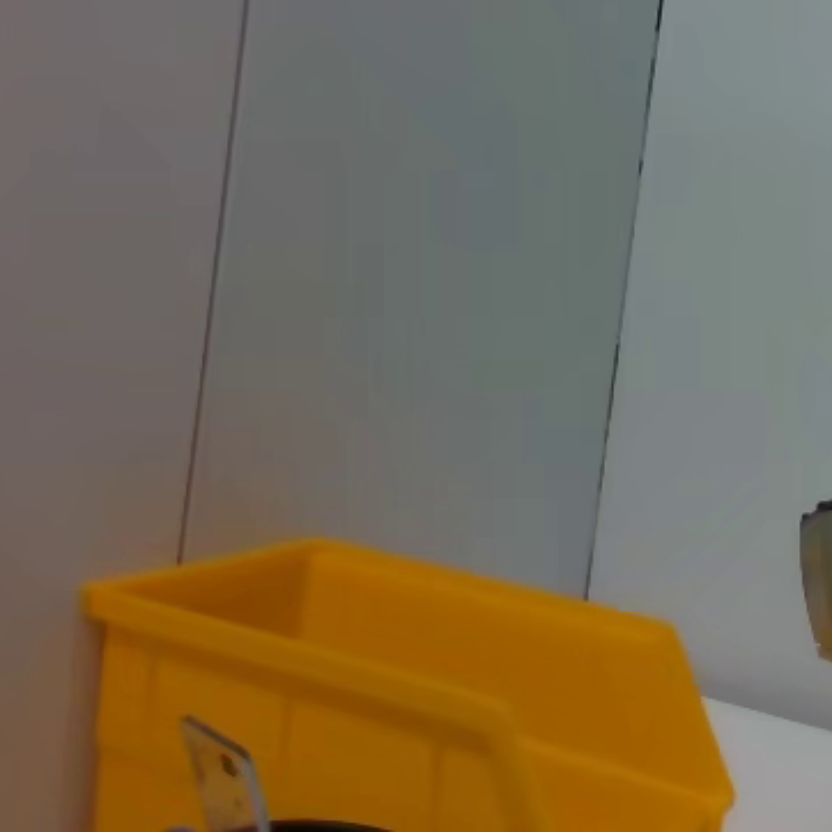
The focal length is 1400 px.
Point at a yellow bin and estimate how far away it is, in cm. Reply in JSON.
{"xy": [414, 697], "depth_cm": 46.4}
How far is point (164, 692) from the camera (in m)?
0.516
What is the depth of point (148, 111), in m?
0.525
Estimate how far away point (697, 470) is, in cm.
92.3
